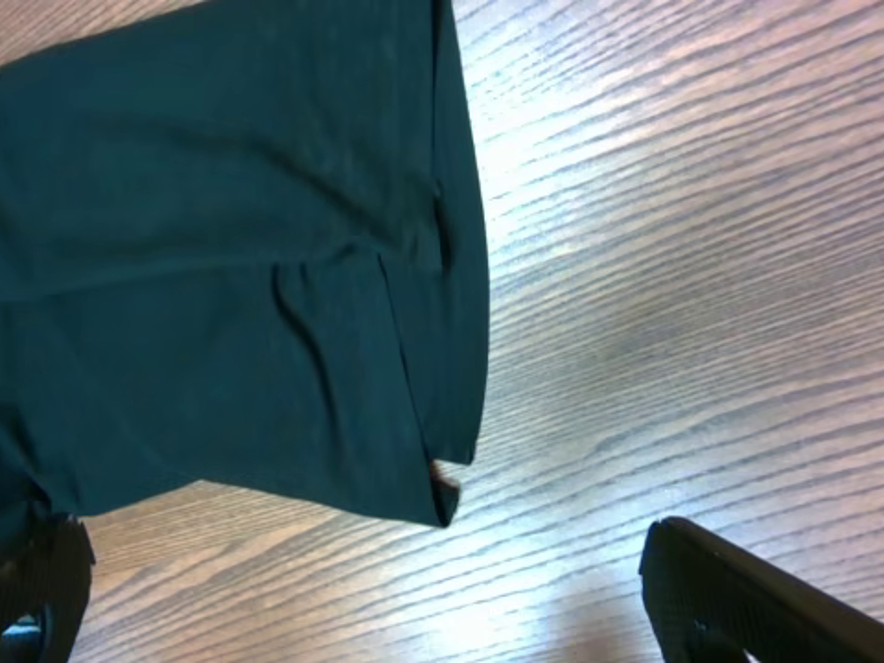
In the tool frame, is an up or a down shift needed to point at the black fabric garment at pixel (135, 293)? Down.
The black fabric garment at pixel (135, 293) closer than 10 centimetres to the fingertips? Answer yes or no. No.
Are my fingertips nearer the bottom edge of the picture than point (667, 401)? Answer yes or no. Yes.
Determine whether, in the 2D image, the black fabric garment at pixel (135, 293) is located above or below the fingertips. Above.
